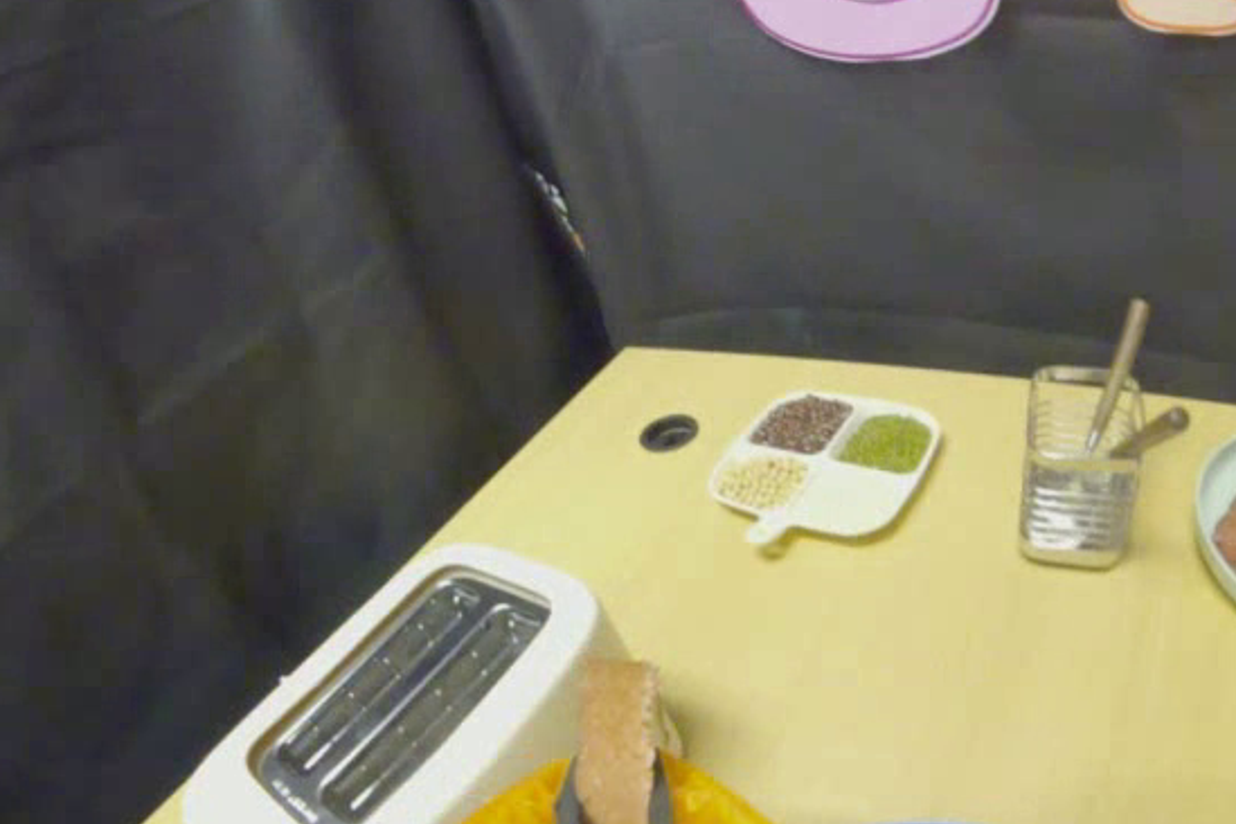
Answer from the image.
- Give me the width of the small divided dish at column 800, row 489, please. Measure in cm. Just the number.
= 17
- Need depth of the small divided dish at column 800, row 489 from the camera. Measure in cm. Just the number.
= 52
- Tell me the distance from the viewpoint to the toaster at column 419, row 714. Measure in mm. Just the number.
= 274
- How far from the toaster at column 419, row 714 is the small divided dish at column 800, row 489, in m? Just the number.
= 0.34
